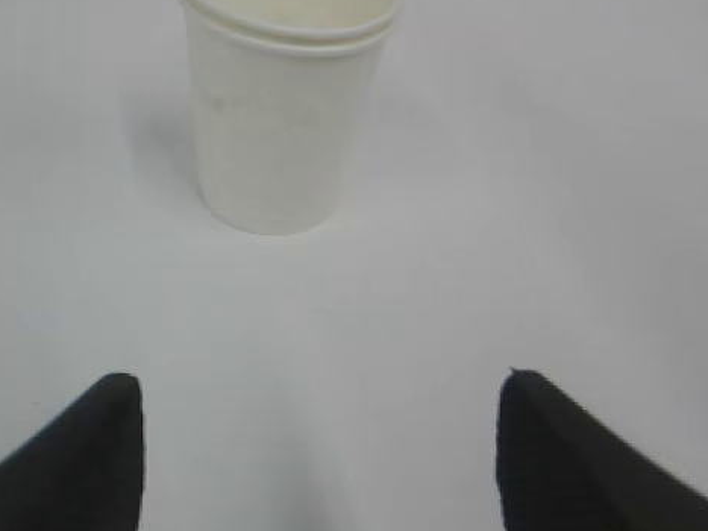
Distance from camera: which is greater, the small white tapered paper cup @ (285, 75) or pixel (231, 160)?
A) pixel (231, 160)
B) the small white tapered paper cup @ (285, 75)
A) pixel (231, 160)
Estimate how far the small white tapered paper cup @ (285, 75) lies from pixel (93, 226) in the physical scene.
A) 350 mm
B) 148 mm
C) 96 mm
D) 228 mm
C) 96 mm
From the camera's point of view, which is nearer: pixel (119, 188) or pixel (393, 490)?
A) pixel (119, 188)
B) pixel (393, 490)
B) pixel (393, 490)
Could you estimate how far pixel (388, 468) is from the camera?
A) 214 mm
B) 409 mm
A) 214 mm
Distance of pixel (93, 226) from the lens?
A) 133 mm
B) 512 mm
C) 261 mm
C) 261 mm
Which one's nearer, pixel (278, 73) or pixel (604, 90)?
A) pixel (278, 73)
B) pixel (604, 90)
A) pixel (278, 73)
